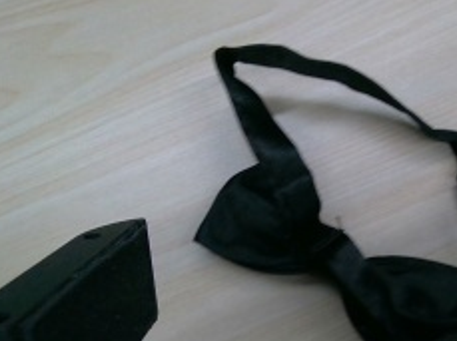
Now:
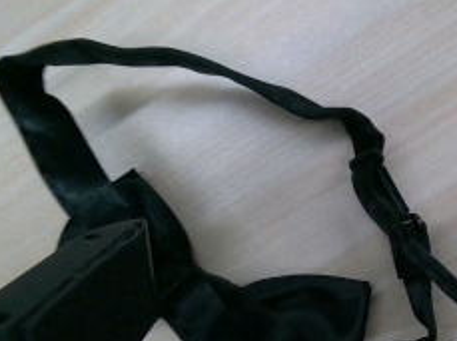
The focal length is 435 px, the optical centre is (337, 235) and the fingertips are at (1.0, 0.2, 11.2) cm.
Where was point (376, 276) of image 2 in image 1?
out of view
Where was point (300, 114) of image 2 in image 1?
[427, 132]
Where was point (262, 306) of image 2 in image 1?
[386, 273]
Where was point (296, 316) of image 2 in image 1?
[408, 285]
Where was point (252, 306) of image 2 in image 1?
[377, 271]
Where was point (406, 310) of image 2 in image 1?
out of view
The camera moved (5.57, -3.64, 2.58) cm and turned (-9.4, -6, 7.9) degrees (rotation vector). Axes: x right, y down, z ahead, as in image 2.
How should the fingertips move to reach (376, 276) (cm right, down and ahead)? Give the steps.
Match in image 1: out of view, so can't triangulate
Estimated depth ≈ 13.8 cm
Right of the camera = (x - centre x) * depth / focal length = (376 - 337) * 13.8 / 435 = 1.2 cm
Down from the camera = (y - centre y) * depth / focal length = (276 - 235) * 13.8 / 435 = 1.3 cm
Offset = (right, down, depth) - fingertips = (1.2, 1.3, 13.8) - (1.0, 0.2, 11.2) = (0.2, 1.1, 2.6) cm
Would closing now pinch that exact spot? no
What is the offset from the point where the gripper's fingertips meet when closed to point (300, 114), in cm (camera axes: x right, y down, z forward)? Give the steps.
Match in image 1: (427, 132)
Lens distortion: small
With the camera's turn undone = (427, 132) rotated by (9.4, 6, -7.9) degrees = (461, 33)
Parallax in x = 461 - 300 = 161 px
Pixels from centre = 461 - 337 = 124 px
Depth = (focal length * move right - pixels from centre * move ahead) / parallax = (435 * 5.57 - 124 * 2.58) / 161 = (2422.95 - 319.92) / 161 = 2103.03 / 161 = 13.1 cm
Right of the camera = (x - centre x) * depth / focal length = (300 - 337) * 13.1 / 435 = -1.1 cm
Down from the camera = (y - centre y) * depth / focal length = (114 - 235) * 13.1 / 435 = -3.6 cm
Offset = (right, down, depth) - fingertips = (-1.1, -3.6, 13.1) - (1.0, 0.2, 11.2) = (-2.1, -3.8, 1.9) cm
Would closing now pinch that exact spot? no
